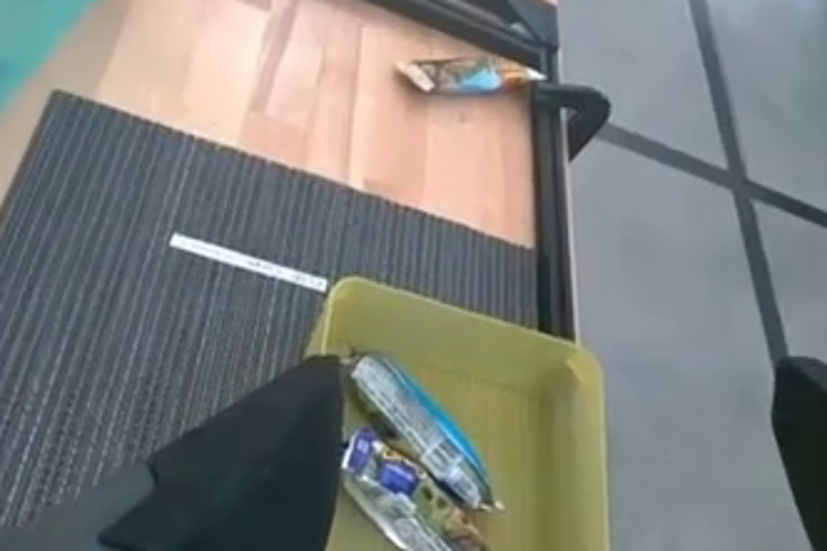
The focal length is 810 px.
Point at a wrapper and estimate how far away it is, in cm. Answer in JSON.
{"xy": [419, 427], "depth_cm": 48.8}
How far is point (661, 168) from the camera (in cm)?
225.5
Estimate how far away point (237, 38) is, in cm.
61.1
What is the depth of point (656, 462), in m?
1.705
